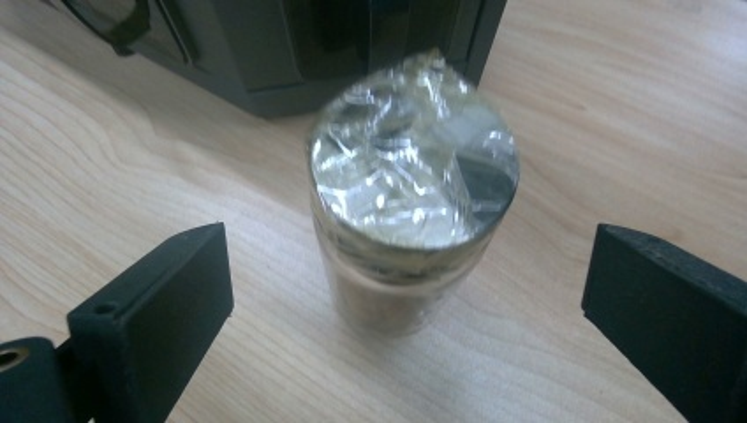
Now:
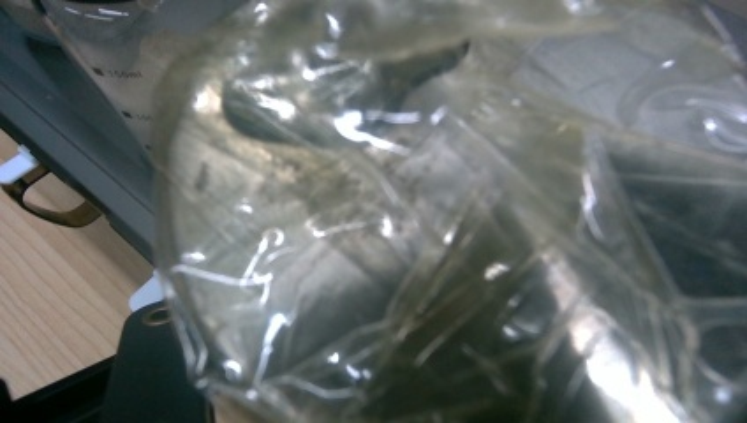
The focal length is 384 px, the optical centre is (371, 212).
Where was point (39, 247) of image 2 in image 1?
out of view
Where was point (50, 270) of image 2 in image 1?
out of view
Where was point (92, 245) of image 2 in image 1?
[18, 39]
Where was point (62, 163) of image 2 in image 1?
out of view
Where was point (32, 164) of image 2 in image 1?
out of view
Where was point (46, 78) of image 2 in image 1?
out of view
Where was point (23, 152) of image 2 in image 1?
out of view
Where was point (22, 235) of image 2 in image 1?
out of view
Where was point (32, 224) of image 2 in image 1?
out of view
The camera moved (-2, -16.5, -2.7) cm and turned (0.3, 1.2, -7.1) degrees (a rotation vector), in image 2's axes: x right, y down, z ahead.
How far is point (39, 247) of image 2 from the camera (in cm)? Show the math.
Match in image 1: out of view, so can't triangulate
Depth by eye ≈ 27.0 cm
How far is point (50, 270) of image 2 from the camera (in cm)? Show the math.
Match in image 1: out of view, so can't triangulate
Depth by eye ≈ 26.4 cm
